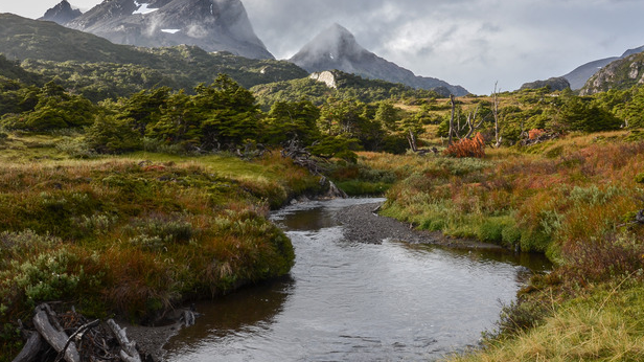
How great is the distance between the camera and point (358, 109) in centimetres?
7103

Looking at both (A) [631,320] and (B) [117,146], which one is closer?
(A) [631,320]

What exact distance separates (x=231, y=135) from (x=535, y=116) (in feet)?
161

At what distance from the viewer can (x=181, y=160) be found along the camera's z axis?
35.5m

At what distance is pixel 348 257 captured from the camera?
16.1m

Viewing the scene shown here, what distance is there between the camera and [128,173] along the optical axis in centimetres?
2138

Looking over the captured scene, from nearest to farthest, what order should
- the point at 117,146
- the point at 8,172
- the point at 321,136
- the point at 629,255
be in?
1. the point at 629,255
2. the point at 8,172
3. the point at 117,146
4. the point at 321,136

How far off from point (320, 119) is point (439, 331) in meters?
62.0

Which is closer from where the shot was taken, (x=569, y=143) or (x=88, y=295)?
(x=88, y=295)

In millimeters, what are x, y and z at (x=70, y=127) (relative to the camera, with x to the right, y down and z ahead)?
(-30230, -6493, 49925)

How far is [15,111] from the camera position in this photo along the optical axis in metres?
54.5

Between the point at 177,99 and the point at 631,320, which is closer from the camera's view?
the point at 631,320

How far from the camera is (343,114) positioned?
66700mm

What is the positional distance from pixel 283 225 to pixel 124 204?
9.29 meters

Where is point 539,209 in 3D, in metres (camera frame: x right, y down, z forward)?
(8.91, 1.17, 16.63)

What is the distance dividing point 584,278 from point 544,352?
4.02 m

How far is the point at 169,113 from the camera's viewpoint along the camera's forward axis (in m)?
42.1

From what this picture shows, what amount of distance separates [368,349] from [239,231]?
6555 mm

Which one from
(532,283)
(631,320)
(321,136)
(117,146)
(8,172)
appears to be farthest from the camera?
(321,136)

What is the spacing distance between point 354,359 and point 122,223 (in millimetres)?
8785

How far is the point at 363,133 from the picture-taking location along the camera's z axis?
69.2 m

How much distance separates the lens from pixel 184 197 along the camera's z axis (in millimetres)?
17517

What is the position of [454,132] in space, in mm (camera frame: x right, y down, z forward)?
(23618, -8681, 72817)
